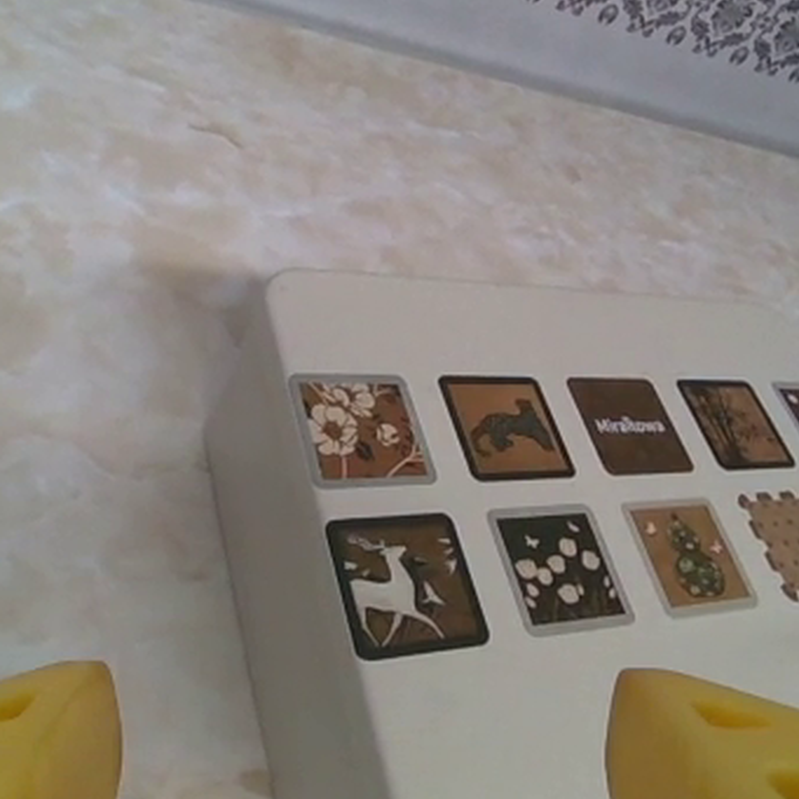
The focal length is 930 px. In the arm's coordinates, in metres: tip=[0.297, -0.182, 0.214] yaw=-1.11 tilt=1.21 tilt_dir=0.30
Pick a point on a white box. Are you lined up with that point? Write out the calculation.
White box: at (427, 755)
Going straight down, the gripper lands: below the image
Error right in the image ~ 0.066 m
Error up in the image ~ 0.041 m
Image right, in the arm's axes = (cos(yaw), sin(yaw)) = (cos(-1.11), sin(-1.11)) = (0.445, -0.896)
Image up, in the arm's axes = (-sin(yaw), cos(yaw)) = (0.896, 0.445)
Move = error right * image right + error up * image up = 0.066 * (0.445, -0.896) + 0.041 * (0.896, 0.445) = (0.066, -0.041) m
Target = tip + move = (0.297, -0.182) + (0.066, -0.041) = (0.363, -0.223) m
Distance to move = sqrt(0.066**2 + (-0.041)**2) = 0.078 m
Lined up (within 0.02 m)? 0.078 >= 0.02, so no
